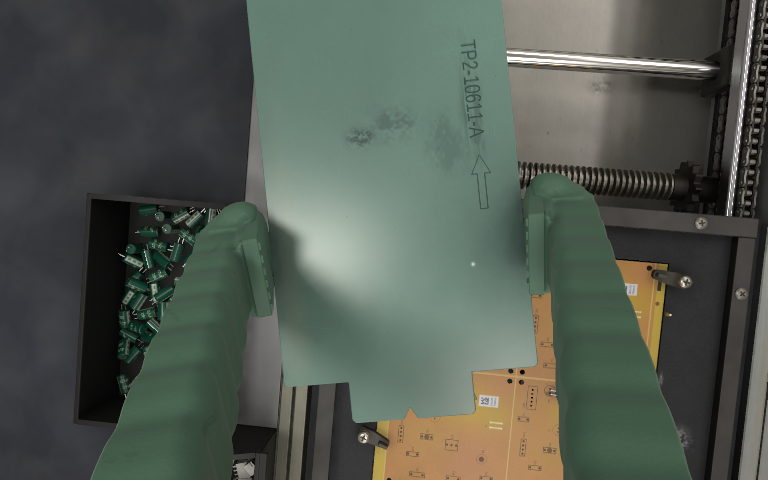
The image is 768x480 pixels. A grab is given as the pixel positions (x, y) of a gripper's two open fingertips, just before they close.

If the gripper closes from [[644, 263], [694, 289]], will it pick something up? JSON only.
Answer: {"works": true}

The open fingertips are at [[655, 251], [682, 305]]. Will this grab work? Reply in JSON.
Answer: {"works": true}

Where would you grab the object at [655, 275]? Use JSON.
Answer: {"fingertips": [[664, 303], [672, 253]]}

